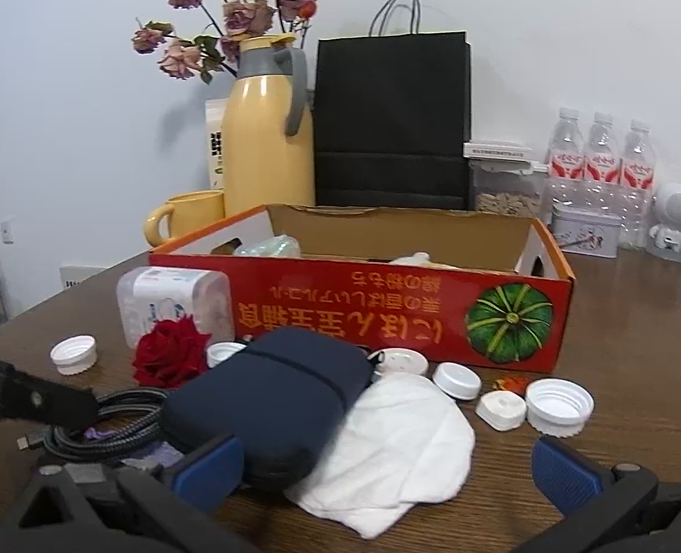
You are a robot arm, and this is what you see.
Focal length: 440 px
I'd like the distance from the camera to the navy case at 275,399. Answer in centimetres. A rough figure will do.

Approximately 19cm

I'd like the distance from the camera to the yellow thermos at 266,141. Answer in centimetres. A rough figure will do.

Approximately 60cm

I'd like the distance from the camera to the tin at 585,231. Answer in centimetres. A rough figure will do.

Approximately 58cm

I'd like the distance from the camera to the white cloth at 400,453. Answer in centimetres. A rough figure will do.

Approximately 20cm

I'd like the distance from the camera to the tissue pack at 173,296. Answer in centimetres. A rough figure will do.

Approximately 30cm

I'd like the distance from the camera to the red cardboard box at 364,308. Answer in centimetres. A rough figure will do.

Approximately 30cm

